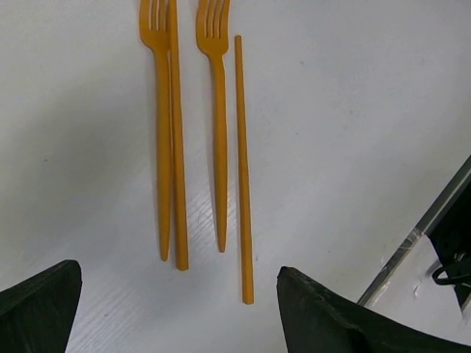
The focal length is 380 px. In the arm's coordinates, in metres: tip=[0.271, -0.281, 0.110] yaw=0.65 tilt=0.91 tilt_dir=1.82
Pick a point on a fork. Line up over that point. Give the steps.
Fork: pixel (212, 14)
Spot straight below the gripper: (114, 246)
Gap right in the picture: about 0.063 m
Gap up in the picture: about 0.148 m
Picture right, in the arm's axes = (cos(yaw), sin(yaw)) = (cos(0.65), sin(0.65)) = (0.796, 0.605)
Picture up, in the arm's axes = (-sin(yaw), cos(yaw)) = (-0.605, 0.796)
Move = gap right * picture right + gap up * picture up = 0.063 * (0.796, 0.605) + 0.148 * (-0.605, 0.796) = (-0.039, 0.156) m
Goal = tip + move = (0.271, -0.281) + (-0.039, 0.156) = (0.232, -0.125) m
Length of the move = sqrt((-0.039)^2 + 0.156^2) = 0.161 m
Lined up to begin with (within 0.02 m)? 0.161 >= 0.02, so no
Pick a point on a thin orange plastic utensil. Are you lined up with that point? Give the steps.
Thin orange plastic utensil: pixel (242, 139)
Spot straight below the gripper: (114, 246)
Gap right in the picture: about 0.090 m
Gap up in the picture: about 0.072 m
Picture right, in the arm's axes = (cos(yaw), sin(yaw)) = (cos(0.65), sin(0.65)) = (0.796, 0.605)
Picture up, in the arm's axes = (-sin(yaw), cos(yaw)) = (-0.605, 0.796)
Move = gap right * picture right + gap up * picture up = 0.090 * (0.796, 0.605) + 0.072 * (-0.605, 0.796) = (0.028, 0.112) m
Goal = tip + move = (0.271, -0.281) + (0.028, 0.112) = (0.299, -0.169) m
Length of the move = sqrt(0.028^2 + 0.112^2) = 0.115 m
Lined up (within 0.02 m)? 0.115 >= 0.02, so no
